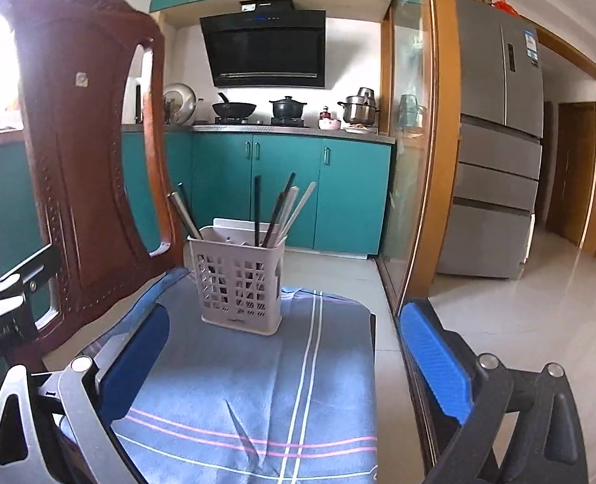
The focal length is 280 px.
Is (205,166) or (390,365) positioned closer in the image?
(390,365)

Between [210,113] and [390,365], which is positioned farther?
[210,113]

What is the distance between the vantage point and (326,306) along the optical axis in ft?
1.66

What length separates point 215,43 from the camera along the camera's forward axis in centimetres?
160.7

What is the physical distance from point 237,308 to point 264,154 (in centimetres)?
137.0

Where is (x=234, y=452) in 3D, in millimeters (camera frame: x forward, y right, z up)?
(227, -63, -223)

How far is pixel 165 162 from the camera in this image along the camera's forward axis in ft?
1.56

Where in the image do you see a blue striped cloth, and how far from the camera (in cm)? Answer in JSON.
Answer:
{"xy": [255, 407], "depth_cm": 29.4}

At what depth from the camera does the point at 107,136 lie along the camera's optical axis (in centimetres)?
34.4

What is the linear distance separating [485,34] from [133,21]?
6.035ft

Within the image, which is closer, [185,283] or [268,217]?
[185,283]

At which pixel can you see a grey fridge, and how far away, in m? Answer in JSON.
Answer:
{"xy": [500, 148], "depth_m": 1.281}

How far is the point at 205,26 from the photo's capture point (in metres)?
1.48

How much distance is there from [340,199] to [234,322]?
1347mm

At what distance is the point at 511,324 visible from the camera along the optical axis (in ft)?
3.66

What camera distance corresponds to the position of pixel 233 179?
1.71 m

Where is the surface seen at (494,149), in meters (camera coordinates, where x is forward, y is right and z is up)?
(1.291, 1.181, 0.527)

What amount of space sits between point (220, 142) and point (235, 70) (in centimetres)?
69.3

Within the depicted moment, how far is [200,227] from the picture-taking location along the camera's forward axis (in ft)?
6.09
